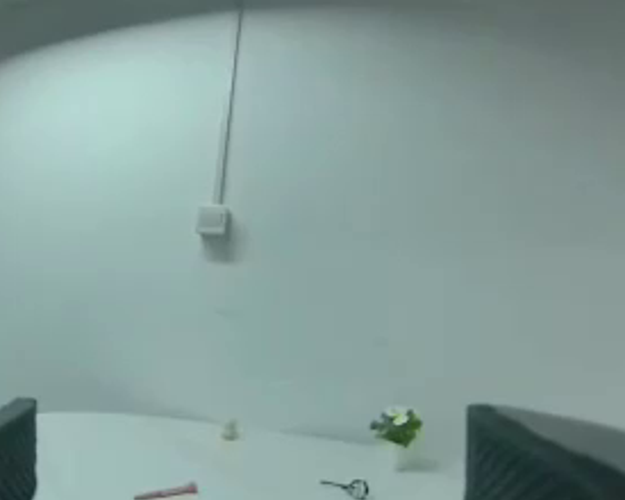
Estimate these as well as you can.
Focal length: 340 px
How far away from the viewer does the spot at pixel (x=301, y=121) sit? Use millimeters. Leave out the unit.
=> 1036
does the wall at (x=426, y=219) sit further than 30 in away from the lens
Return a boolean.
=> True
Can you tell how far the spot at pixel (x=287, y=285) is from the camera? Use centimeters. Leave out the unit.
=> 95.3
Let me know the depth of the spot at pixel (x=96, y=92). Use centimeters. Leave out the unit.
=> 107.9
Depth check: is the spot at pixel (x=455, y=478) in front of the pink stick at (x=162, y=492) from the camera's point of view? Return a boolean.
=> False
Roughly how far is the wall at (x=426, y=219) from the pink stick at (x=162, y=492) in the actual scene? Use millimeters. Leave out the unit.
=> 912
